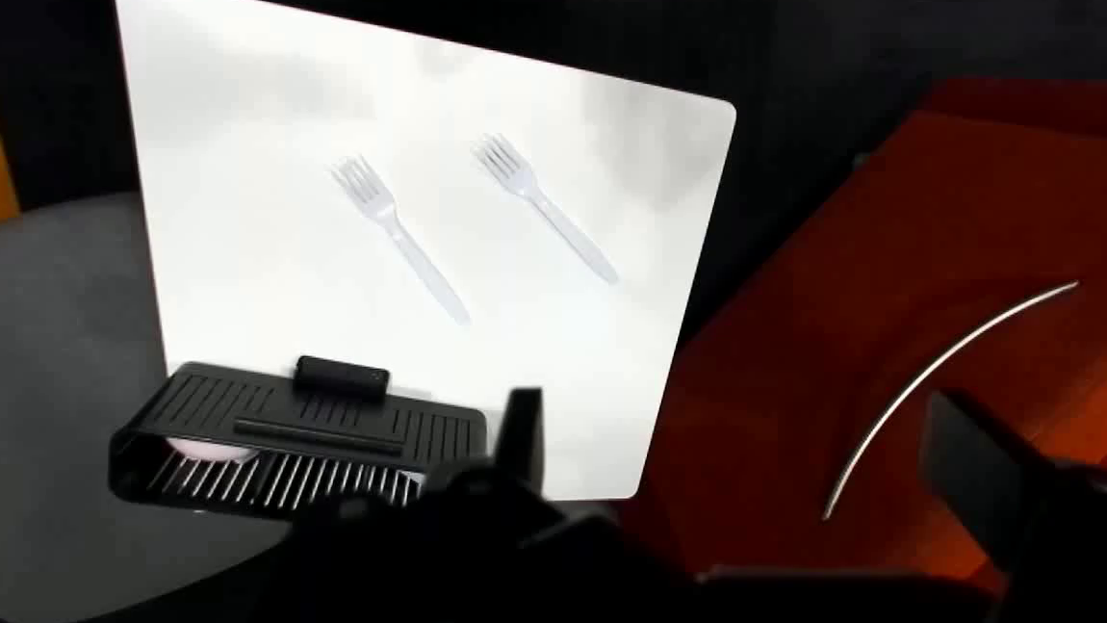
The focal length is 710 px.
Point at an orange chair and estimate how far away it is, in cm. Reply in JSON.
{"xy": [940, 226], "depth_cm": 91.6}
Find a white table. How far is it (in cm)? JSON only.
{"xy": [266, 179], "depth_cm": 54.2}
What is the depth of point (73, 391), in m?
0.83
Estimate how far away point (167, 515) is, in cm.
90.6
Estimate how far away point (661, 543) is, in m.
1.00
